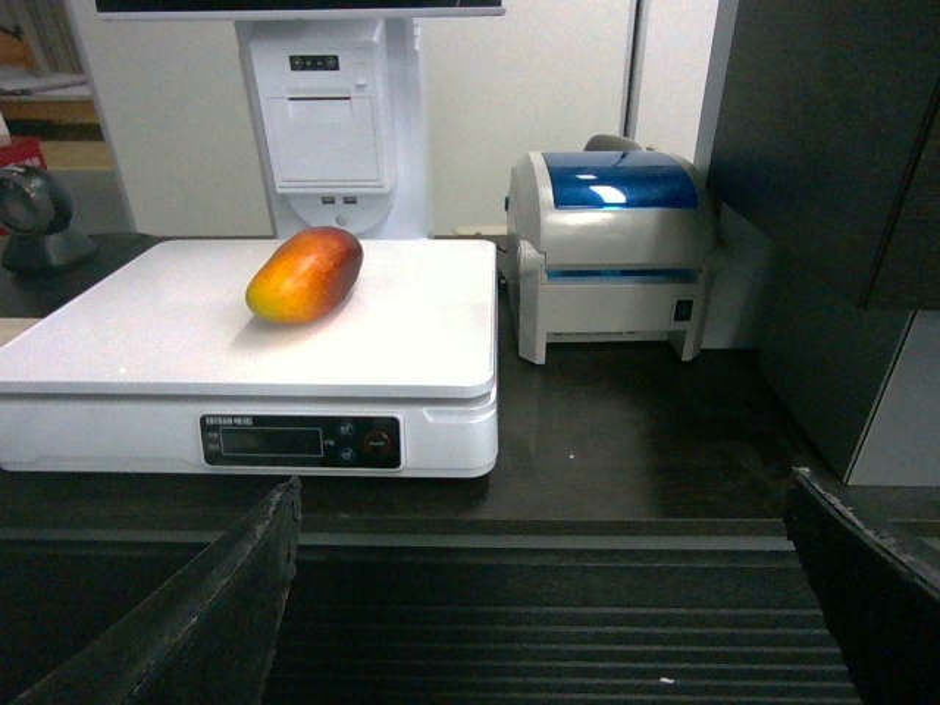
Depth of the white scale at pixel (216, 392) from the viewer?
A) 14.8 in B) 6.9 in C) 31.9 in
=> A
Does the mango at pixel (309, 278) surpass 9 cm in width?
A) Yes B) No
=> B
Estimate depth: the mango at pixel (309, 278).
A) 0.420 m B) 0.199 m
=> A
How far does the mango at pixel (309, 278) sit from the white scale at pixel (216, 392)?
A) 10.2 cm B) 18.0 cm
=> A
